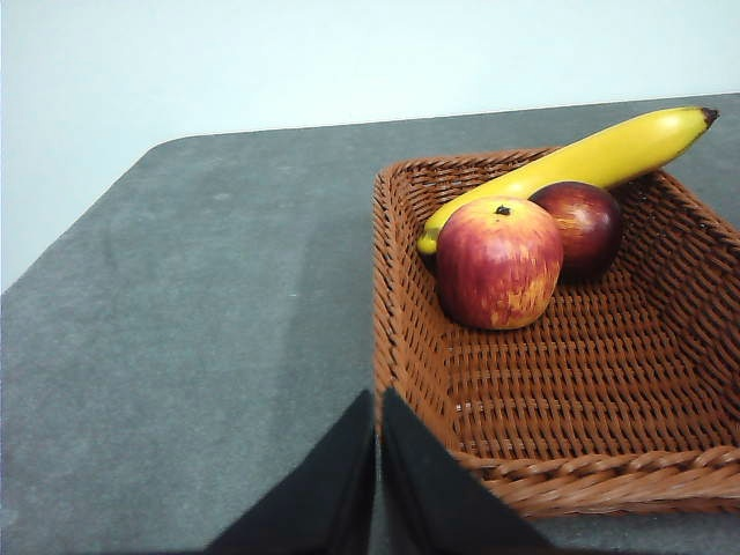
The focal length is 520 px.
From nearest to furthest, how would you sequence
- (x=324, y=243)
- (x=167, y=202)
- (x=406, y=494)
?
(x=406, y=494), (x=324, y=243), (x=167, y=202)

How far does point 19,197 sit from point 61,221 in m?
0.060

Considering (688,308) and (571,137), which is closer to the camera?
(688,308)

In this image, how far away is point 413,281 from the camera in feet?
0.968

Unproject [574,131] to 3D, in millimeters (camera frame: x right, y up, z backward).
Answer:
(228, 172, -615)

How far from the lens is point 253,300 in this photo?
0.366 meters

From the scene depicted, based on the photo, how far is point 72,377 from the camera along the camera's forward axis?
1.020 ft

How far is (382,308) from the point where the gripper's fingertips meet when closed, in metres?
0.127

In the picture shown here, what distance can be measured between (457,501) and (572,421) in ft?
0.641

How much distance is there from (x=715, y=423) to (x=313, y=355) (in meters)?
0.208

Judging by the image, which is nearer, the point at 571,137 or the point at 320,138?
the point at 571,137

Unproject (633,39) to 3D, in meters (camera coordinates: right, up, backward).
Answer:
(0.319, 0.300, -0.663)

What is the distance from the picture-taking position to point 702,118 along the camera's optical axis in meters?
0.324

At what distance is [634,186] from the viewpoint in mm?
363

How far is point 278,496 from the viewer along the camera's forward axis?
0.079 meters

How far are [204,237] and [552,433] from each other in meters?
0.326

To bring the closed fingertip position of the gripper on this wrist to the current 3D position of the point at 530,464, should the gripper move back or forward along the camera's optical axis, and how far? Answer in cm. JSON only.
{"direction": "forward", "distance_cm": 5.2}

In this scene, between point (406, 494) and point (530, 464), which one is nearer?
point (406, 494)

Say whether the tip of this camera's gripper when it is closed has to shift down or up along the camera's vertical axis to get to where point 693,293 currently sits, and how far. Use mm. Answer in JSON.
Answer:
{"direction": "up", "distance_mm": 21}

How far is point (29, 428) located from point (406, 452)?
27.2 centimetres

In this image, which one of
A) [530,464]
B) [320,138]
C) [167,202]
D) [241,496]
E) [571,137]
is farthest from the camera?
[320,138]

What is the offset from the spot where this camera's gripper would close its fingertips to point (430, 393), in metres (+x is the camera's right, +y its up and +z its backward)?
(0.023, -0.025, -0.123)

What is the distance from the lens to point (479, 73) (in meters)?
0.674

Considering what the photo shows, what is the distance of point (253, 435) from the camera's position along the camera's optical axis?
0.266 m

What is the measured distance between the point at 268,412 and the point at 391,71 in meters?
0.518

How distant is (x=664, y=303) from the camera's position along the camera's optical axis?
309mm

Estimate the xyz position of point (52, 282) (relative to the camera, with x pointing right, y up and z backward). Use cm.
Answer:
(-24.8, -0.3, -40.2)
